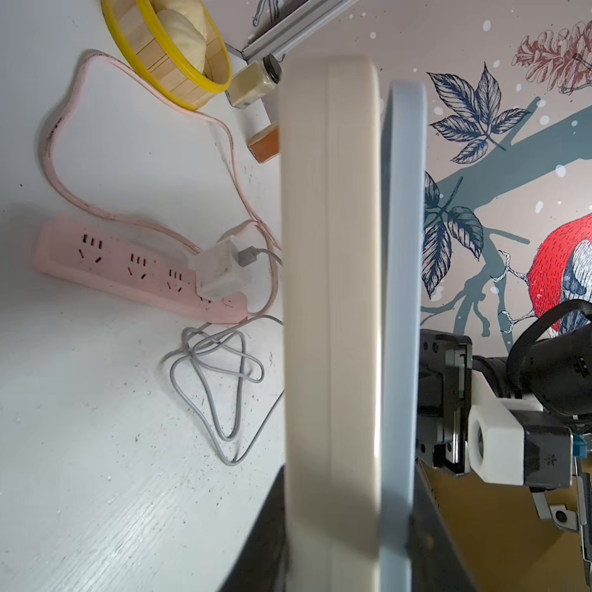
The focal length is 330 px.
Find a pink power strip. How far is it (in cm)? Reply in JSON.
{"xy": [79, 255], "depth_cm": 28.0}
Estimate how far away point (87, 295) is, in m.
0.303
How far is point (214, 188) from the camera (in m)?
0.515
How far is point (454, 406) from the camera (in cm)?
25.1
